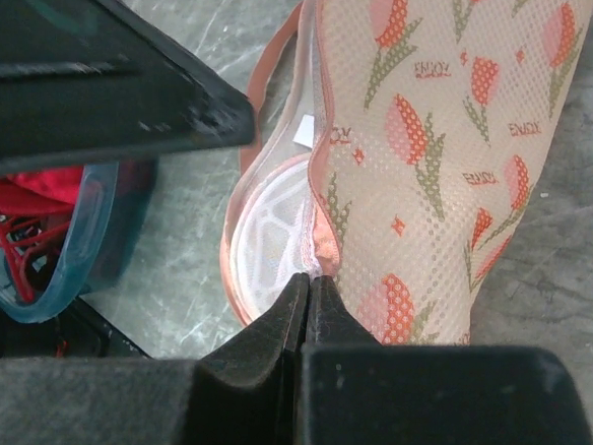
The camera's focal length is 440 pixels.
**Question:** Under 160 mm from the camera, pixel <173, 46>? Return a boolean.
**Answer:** true

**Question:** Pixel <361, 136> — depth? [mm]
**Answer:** around 171 mm

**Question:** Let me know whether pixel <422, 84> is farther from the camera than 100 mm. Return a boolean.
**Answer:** true

